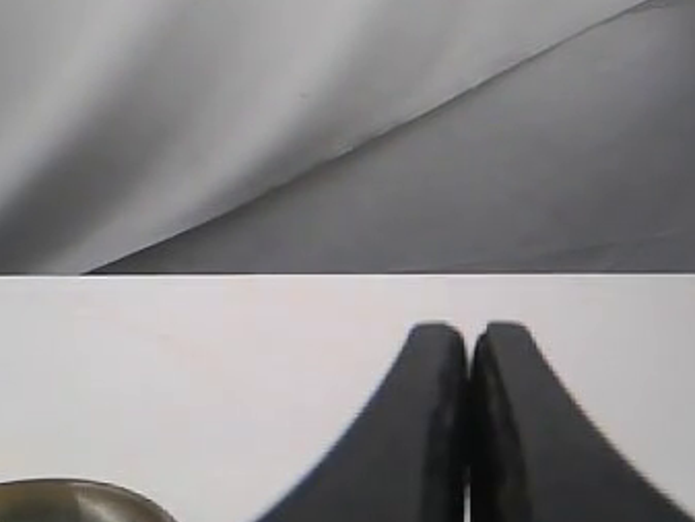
| line length the surface at (615, 95) to the surface at (425, 368) | 92.2 cm |
| line length the surface at (291, 372) to the surface at (234, 190) | 45.8 cm |
| line length the surface at (473, 170) to the surface at (199, 172) | 30.8 cm |
| the surface at (234, 190) observed depth | 113.3 cm |
| the surface at (374, 31) distance from viewpoint | 100.9 cm |
| the surface at (425, 368) depth (from camera) | 10.4 cm |
| depth reading for the surface at (199, 172) | 114.2 cm |
